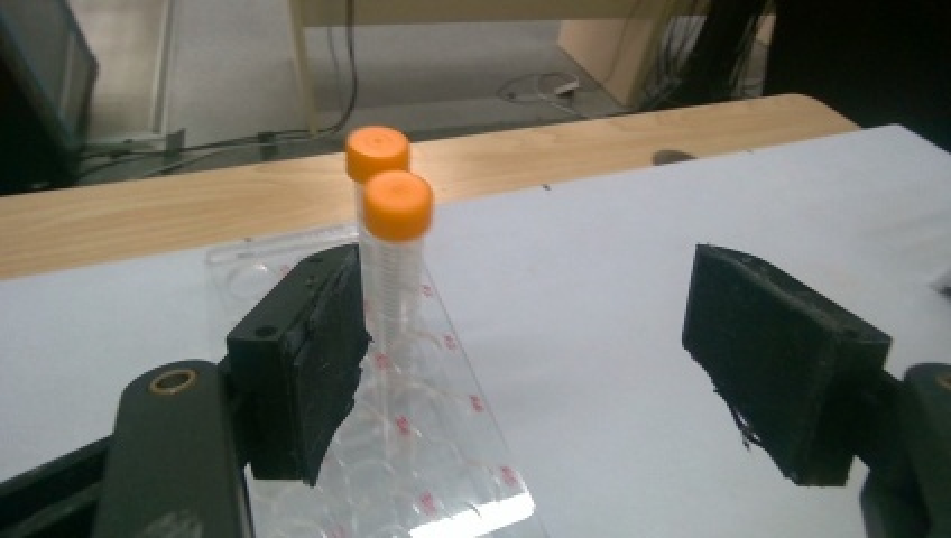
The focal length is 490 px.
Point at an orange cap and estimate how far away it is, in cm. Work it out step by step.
Position in the image: (398, 191)
Edge pixels: (398, 171), (398, 240)
Apparent size = 240 - 171 = 69 px
True size: about 2.1 cm
Depth = focal length * true size / apparent size = 490 * 2.1 / 69 = 14.9 cm
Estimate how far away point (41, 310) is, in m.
0.239
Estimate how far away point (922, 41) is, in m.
0.930
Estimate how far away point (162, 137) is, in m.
1.454
